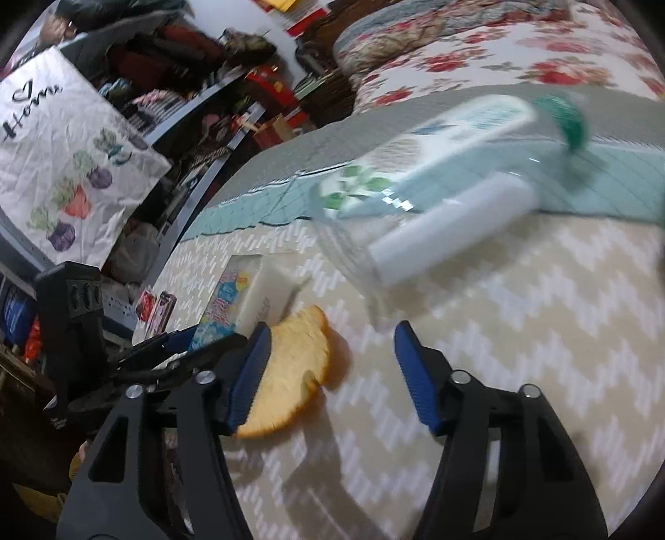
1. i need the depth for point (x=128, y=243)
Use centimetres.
70.9 centimetres
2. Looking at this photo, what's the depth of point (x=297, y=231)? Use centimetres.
24.0 centimetres
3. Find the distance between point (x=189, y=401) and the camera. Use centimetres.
6.1 centimetres
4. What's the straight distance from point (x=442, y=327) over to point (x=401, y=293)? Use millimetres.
33 millimetres
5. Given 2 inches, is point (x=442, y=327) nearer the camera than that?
nope
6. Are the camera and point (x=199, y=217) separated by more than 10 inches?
yep
